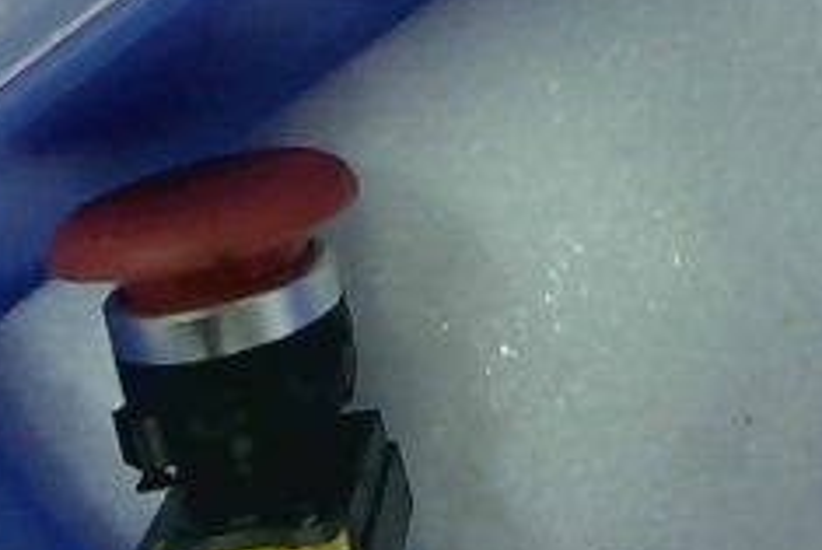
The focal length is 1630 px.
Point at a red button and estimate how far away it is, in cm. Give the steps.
Pixel: (211, 232)
Endpoints: (51, 273), (356, 196)
Apparent span = √((356 − 51)² + (273 − 196)²) = 315 px
True span ≈ 3.6 cm
Distance = focal length × true span ÷ apparent span = 1630 × 3.6 ÷ 315 = 18.6 cm
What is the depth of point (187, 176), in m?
0.194
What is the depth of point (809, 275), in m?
0.216
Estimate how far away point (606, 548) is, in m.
0.225
